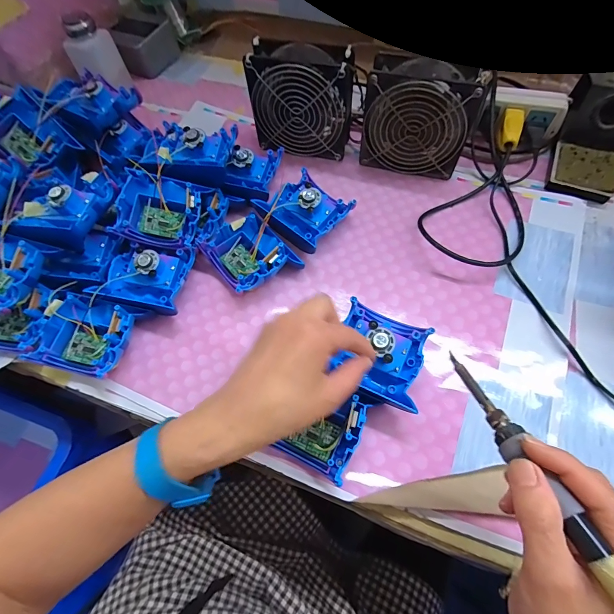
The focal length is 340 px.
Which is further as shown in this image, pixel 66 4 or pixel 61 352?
pixel 66 4

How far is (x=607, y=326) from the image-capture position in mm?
343

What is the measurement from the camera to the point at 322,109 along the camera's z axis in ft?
1.34

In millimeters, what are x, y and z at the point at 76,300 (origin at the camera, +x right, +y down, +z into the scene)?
(-235, -7, 352)

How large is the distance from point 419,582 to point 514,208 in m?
0.49

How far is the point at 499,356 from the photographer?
13.26 inches

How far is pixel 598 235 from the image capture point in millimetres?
393

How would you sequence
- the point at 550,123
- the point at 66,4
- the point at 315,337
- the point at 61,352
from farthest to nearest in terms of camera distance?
the point at 66,4 > the point at 550,123 > the point at 61,352 > the point at 315,337

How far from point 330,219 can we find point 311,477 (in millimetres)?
267

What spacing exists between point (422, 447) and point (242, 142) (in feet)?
1.46

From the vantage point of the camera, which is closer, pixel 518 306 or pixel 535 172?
pixel 518 306

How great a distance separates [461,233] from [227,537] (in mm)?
462

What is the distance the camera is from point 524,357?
33.5 centimetres

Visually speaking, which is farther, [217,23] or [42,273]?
[217,23]

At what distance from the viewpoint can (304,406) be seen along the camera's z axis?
8.73 inches

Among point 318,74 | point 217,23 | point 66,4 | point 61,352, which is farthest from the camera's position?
point 217,23

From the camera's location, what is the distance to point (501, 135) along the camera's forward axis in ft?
1.40

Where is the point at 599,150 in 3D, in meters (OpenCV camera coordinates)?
(0.355, -0.190, 0.418)

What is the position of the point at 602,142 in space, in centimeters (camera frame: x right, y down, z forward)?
(35.0, -19.6, 40.9)

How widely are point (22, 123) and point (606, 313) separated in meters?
0.69

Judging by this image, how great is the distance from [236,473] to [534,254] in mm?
464

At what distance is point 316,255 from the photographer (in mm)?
399

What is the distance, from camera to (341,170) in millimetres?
460
